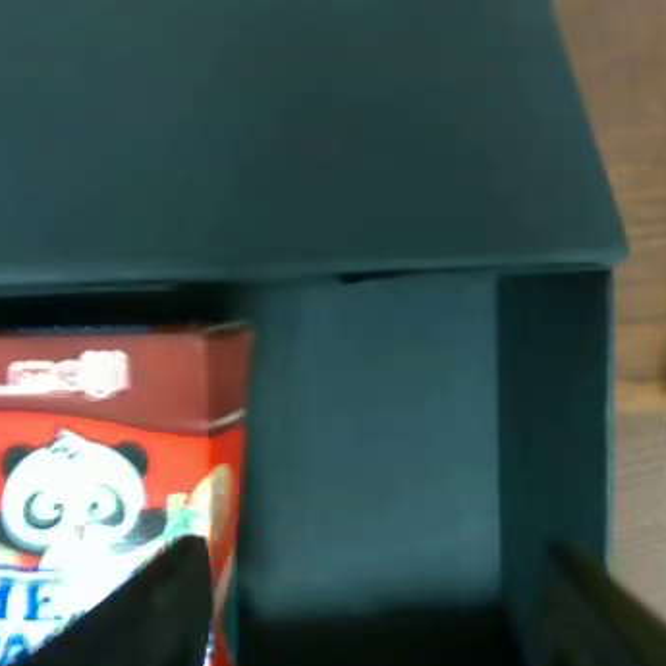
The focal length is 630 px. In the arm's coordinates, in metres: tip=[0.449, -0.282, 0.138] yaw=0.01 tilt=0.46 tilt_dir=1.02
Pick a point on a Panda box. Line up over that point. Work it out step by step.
Panda box: pixel (76, 504)
Spot straight below the gripper: (267, 409)
Offset right in the picture ~ -0.052 m
Offset up in the picture ~ -0.005 m
Picture right, in the arm's axes = (cos(yaw), sin(yaw)) = (cos(0.01), sin(0.01)) = (1.000, 0.010)
Picture up, in the arm's axes = (-sin(yaw), cos(yaw)) = (-0.010, 1.000)
Move = offset right * picture right + offset up * picture up = -0.052 * (1.000, 0.010) + (-0.005) * (-0.010, 1.000) = (-0.052, -0.006) m
New position = tip + move = (0.449, -0.282) + (-0.052, -0.006) = (0.397, -0.288) m
Length of the move = sqrt((-0.052)**2 + (-0.006)**2) = 0.052 m
Lined up to begin with (within 0.02 m)? 0.052 >= 0.02, so no
